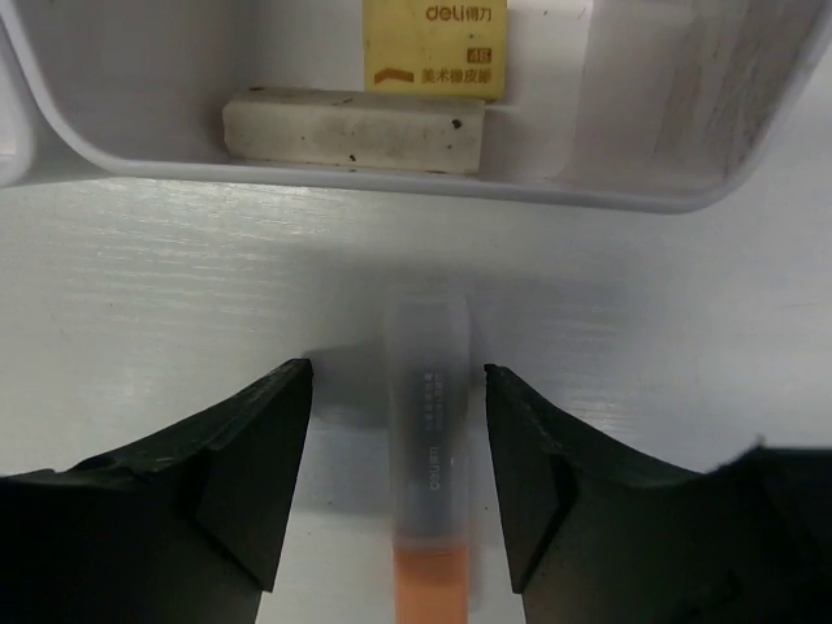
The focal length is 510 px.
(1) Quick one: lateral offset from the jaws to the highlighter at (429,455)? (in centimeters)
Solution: right: 1.0
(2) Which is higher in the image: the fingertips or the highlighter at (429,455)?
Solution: the fingertips
